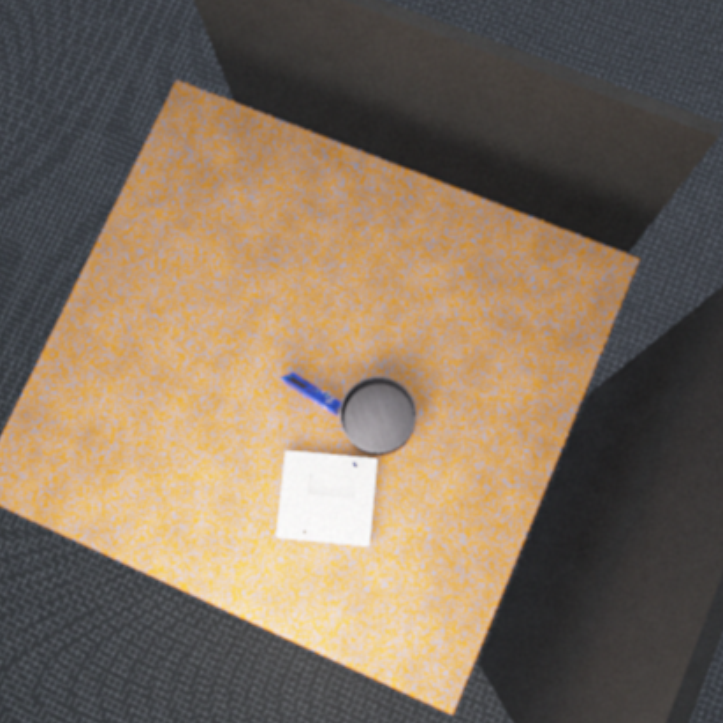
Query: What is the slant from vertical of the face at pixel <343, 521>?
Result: 90 deg.
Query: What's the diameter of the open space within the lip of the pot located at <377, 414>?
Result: 10.8 centimeters.
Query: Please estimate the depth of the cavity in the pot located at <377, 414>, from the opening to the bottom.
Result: 4.4 centimeters.
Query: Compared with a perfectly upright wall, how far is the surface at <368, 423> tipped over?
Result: 90 deg.
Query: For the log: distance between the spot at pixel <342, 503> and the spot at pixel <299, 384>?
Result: 19.0 centimeters.
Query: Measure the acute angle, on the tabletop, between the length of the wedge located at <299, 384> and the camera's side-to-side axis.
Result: 33 deg.
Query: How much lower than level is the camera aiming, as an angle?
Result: 76 deg.
